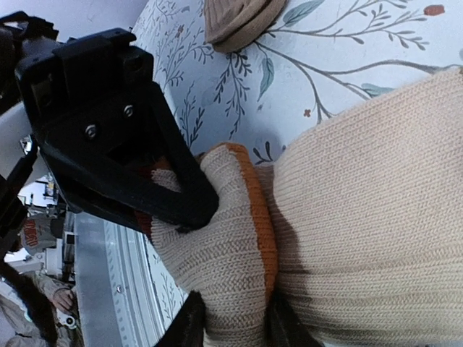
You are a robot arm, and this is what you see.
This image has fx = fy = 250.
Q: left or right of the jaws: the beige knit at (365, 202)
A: Right.
